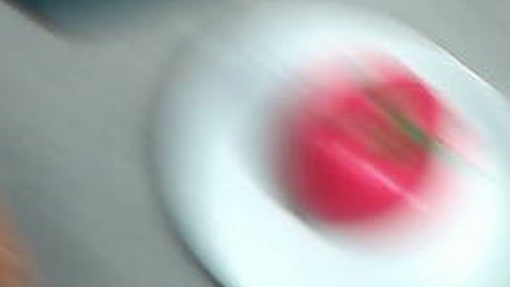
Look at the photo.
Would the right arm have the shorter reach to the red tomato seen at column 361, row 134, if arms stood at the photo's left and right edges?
Yes
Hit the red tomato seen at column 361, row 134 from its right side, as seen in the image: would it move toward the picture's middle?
Yes
